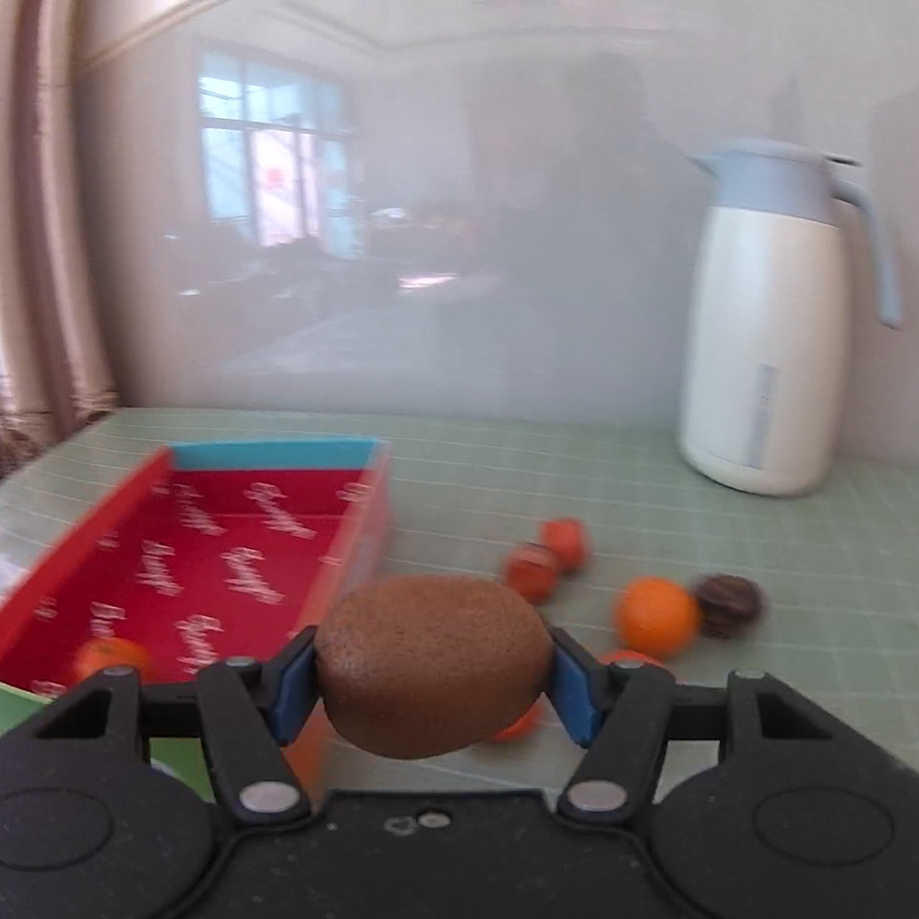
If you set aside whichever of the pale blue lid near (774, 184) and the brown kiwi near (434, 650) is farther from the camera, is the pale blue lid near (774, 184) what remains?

No

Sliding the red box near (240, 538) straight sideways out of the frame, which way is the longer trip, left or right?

Right

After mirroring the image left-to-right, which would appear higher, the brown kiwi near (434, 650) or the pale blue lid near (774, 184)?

The pale blue lid

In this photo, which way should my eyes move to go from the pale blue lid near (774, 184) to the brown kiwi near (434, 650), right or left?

Left

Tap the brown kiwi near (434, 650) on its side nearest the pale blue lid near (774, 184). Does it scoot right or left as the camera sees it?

Left

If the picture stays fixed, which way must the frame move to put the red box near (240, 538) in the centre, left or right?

Left

